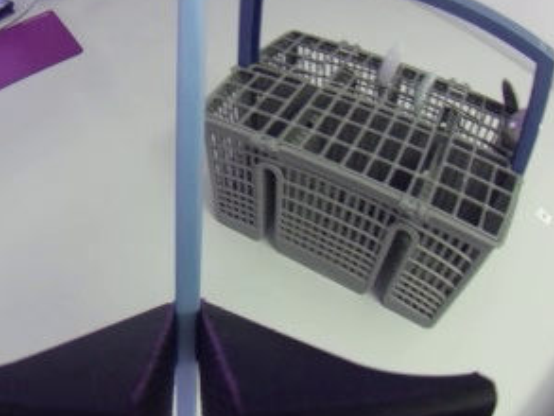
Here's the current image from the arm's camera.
- Estimate the camera's range to point (125, 169).
a: 67.1 centimeters
b: 41.9 centimeters
- b
- Find the depth of point (95, 297).
a: 56.1 centimeters
b: 18.8 centimeters
c: 32.5 centimeters
- c
- Determine whether point (545, 121) is positioned at a distance of less than 26 centimeters from the camera.
a: Yes
b: No
- b
- Which is the more distant of point (473, 214) and point (261, 82)?
a: point (473, 214)
b: point (261, 82)
- b
- Distance from camera to point (51, 180): does it exceed 23 centimeters?
a: No
b: Yes
- b
- Estimate the camera's range to point (430, 120).
a: 19.3 centimeters
b: 28.7 centimeters
- b
- how far is point (51, 180) from point (95, 297) in real life
a: 30.1 centimeters
b: 15.9 centimeters
c: 57.2 centimeters
d: 8.4 centimeters
- b
